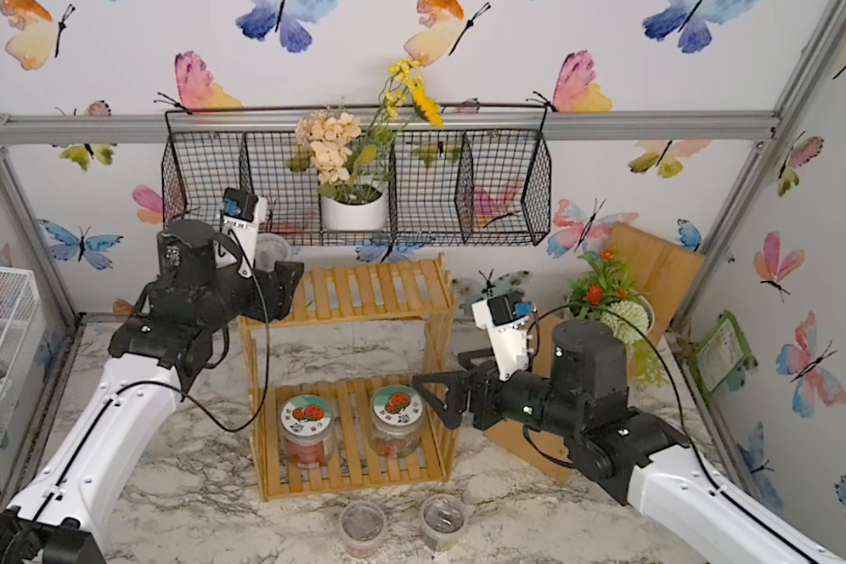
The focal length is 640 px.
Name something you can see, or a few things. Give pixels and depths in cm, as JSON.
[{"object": "white pot with flowers", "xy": [346, 158], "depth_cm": 84.4}, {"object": "small green framed sign", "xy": [717, 359], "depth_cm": 115.1}]
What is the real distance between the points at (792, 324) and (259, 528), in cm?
85.2
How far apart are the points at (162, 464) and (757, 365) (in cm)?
98.1
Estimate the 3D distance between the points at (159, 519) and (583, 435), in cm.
63.8
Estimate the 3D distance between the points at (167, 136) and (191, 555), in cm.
61.5
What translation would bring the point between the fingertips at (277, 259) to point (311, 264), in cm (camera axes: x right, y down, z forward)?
4.4, 0.7, 0.0
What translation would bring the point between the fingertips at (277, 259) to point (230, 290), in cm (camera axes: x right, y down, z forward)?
-3.9, 5.7, -12.0
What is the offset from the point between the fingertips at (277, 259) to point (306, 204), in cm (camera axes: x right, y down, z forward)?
3.1, -10.0, 10.7
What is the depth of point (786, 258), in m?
0.976
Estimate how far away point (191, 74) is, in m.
0.920
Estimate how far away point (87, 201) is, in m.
1.067
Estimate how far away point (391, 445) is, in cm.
98.8
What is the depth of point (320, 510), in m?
0.975
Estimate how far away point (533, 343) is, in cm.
69.0
